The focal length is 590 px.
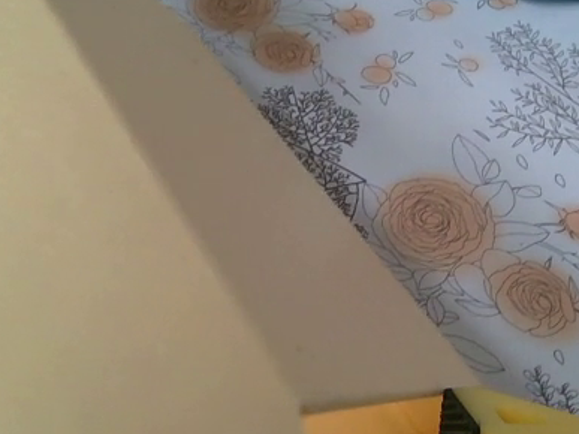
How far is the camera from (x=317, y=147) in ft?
0.735

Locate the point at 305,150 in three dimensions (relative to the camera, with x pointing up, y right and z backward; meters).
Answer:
(0.025, 0.006, -0.223)

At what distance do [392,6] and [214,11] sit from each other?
8.5cm

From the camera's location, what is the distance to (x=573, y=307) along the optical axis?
0.184 m

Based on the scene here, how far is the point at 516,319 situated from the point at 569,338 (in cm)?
1.7

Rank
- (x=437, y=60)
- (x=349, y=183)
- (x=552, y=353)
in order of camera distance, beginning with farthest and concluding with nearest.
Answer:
(x=437, y=60), (x=349, y=183), (x=552, y=353)

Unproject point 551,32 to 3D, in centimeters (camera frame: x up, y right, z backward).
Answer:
(8.8, 12.5, -26.8)

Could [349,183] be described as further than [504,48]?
No

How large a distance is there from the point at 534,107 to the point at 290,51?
10.7cm

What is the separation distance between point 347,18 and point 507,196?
118mm

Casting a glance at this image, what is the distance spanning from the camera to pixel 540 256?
195 millimetres

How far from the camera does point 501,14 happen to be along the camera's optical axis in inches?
10.83

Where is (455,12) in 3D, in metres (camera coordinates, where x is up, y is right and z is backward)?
(0.099, 0.081, -0.276)

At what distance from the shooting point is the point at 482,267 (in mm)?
193

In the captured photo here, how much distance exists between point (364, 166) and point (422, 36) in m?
0.086

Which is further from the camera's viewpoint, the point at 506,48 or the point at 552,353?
the point at 506,48

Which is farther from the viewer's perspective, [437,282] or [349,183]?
[349,183]

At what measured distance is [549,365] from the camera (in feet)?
0.567

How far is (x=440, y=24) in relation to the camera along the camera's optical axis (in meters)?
0.270

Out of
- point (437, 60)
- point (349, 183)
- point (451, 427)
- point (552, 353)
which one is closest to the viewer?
point (451, 427)

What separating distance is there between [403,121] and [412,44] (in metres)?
0.050

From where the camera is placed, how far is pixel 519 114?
0.235m

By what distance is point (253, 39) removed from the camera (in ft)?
0.859
